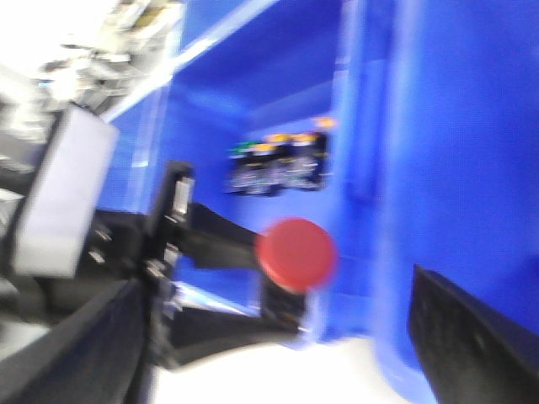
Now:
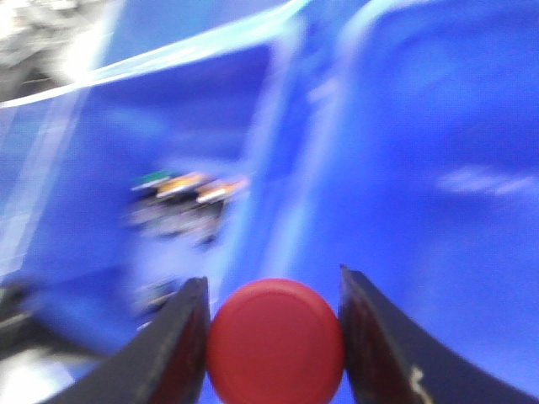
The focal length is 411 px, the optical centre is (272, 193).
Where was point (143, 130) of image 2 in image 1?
[229, 108]
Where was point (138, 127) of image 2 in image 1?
[224, 106]
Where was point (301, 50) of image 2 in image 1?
out of view
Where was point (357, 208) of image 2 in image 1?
[455, 61]
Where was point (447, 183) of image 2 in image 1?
out of view
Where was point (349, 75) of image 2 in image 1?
out of view
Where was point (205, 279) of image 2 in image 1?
on the gripper
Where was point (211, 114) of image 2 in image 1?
[291, 67]
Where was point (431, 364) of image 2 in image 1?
on the gripper
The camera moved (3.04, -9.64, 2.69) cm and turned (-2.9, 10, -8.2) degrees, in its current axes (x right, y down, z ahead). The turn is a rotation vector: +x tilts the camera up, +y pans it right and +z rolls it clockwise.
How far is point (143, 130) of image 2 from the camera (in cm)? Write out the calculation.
Match in image 1: (229, 108)
Lens distortion: small
With the camera's turn undone = (229, 108) rotated by (2.9, -10, 8.2) degrees = (168, 72)
Parallax in y = 72 - 130 = -58 px
Pixels from centre = 72 - 193 = -121 px
Depth = (focal length * move down - pixels from centre * move ahead) / parallax = (411 * (-9.64) - (-121) * 2.69) / (-58) = (-3962.04 - (-325.49)) / (-58) = -3636.55 / (-58) = 62.7 cm
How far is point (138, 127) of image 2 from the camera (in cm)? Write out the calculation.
Match in image 1: (224, 106)
Lens distortion: small
With the camera's turn undone = (224, 106) rotated by (2.9, -10, 8.2) degrees = (163, 69)
Parallax in y = 69 - 127 = -58 px
Pixels from centre = 69 - 193 = -124 px
Depth = (focal length * move down - pixels from centre * move ahead) / parallax = (411 * (-9.64) - (-124) * 2.69) / (-58) = (-3962.04 - (-333.56)) / (-58) = -3628.48 / (-58) = 62.6 cm
